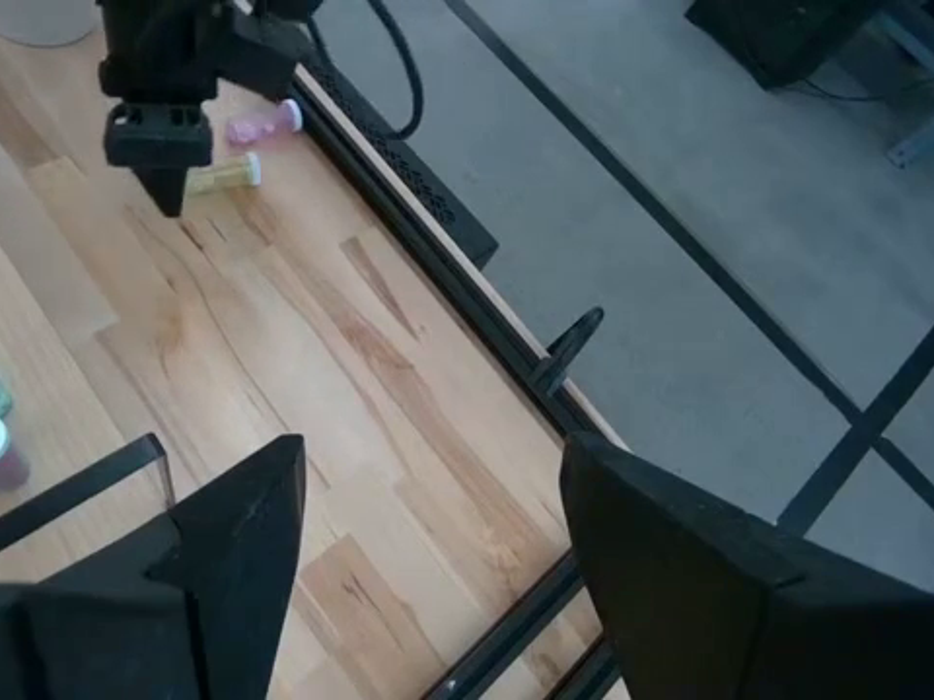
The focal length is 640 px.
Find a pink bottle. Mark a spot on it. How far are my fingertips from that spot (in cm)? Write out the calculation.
Where the fingertips would meet: pixel (443, 460), depth ≈ 10.9 cm
Pink bottle: pixel (255, 127), depth ≈ 55.9 cm
Forward = object depth − fingertip depth = 55.9 − 10.9 = 45.0 cm
Right of the fingertips ≈ -12.2 cm
Down from the fingertips ≈ -21.8 cm
Distance = √(forward² + right² + down²) = √(45.0² + (-12.2)² + (-21.8)²) = 51.5 cm
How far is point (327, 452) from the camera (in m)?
0.45
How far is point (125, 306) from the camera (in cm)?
45.5
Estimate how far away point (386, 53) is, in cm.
200.8
